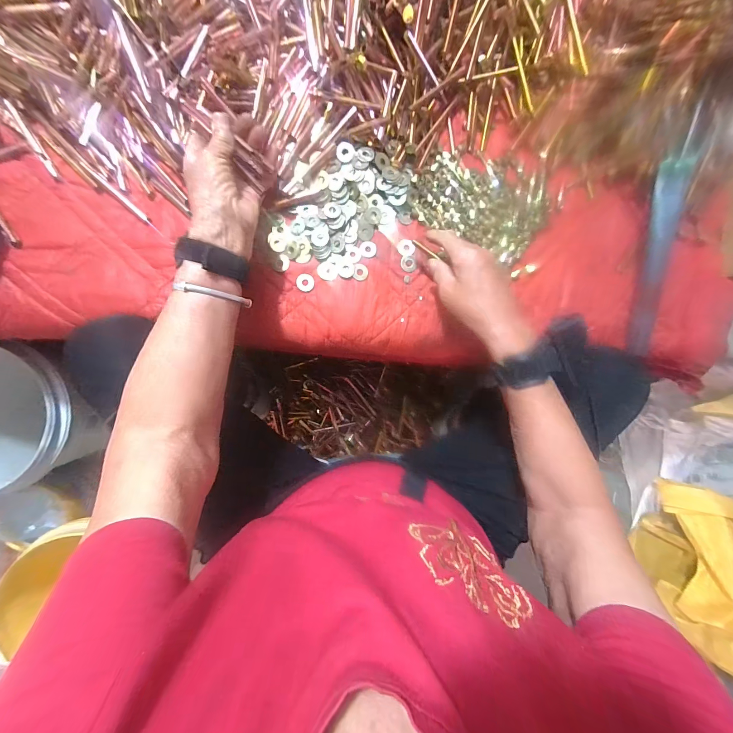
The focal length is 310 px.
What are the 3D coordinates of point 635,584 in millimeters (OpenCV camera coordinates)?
(201, 162, 234)

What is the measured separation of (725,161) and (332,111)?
534 mm

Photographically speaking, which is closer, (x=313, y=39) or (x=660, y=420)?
(x=313, y=39)

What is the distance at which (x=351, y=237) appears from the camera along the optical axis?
1.341ft

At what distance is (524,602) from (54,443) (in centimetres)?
74.5

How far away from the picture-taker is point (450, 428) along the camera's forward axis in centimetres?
77.9

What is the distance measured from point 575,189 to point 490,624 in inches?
20.45

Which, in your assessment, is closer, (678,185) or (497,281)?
(497,281)

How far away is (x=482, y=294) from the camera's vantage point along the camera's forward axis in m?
0.319

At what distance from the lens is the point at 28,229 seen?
378 mm

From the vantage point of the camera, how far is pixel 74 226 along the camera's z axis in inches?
15.13

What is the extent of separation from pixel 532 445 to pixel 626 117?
45.1 cm

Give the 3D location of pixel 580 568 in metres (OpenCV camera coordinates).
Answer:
(0.175, 0.165, 0.256)

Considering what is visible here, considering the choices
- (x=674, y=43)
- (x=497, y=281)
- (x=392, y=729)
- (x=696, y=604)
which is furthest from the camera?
(x=696, y=604)

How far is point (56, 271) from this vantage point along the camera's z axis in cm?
37.6

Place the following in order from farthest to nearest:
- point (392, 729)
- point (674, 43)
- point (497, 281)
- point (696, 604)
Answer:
1. point (696, 604)
2. point (674, 43)
3. point (497, 281)
4. point (392, 729)

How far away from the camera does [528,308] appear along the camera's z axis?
16.69 inches

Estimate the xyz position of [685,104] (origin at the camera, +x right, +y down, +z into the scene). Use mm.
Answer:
(389, -319, 383)

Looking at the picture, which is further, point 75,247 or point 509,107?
point 509,107

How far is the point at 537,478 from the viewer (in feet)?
1.051

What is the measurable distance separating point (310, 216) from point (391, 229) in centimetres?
10.6

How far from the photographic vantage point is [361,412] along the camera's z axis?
0.696 metres

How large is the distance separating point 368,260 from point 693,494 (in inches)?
39.05
